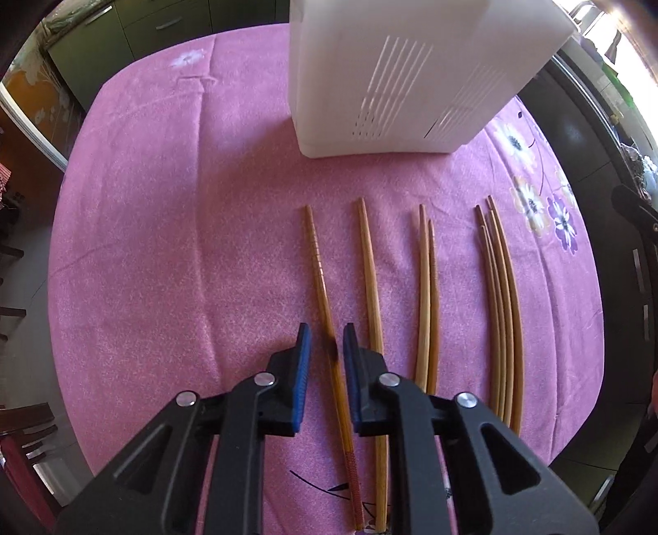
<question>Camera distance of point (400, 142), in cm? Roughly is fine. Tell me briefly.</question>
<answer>The estimated depth of point (400, 142) from the camera is 15 cm.</answer>
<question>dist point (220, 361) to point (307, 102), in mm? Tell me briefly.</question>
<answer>Between point (220, 361) and point (307, 102), the distance is 141 mm.</answer>
